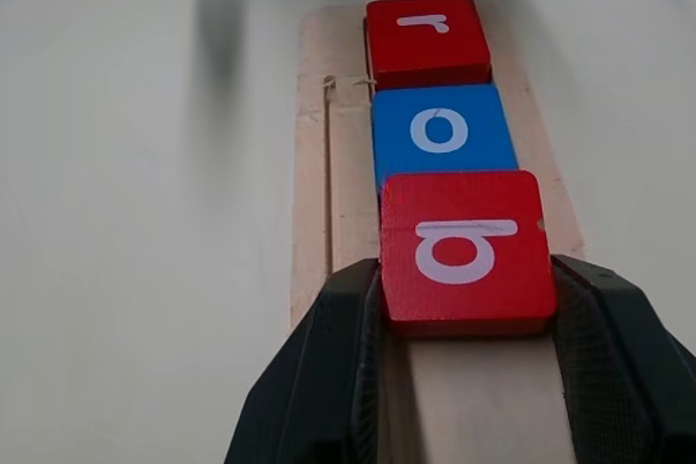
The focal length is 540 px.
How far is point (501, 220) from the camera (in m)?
0.10
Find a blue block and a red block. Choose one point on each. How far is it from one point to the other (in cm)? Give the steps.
Blue block: pixel (435, 130), depth ≈ 12.6 cm
Red block: pixel (425, 42), depth ≈ 14.3 cm
Offset across the image ≈ 2.7 cm
Depth offset = 14.3 - 12.6 = 1.7 cm
Total distance = √(offset across the image² + depth offset²) = √(2.7² + 1.7²) = 3.2 cm
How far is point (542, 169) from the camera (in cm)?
12.9
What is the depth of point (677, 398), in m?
0.06
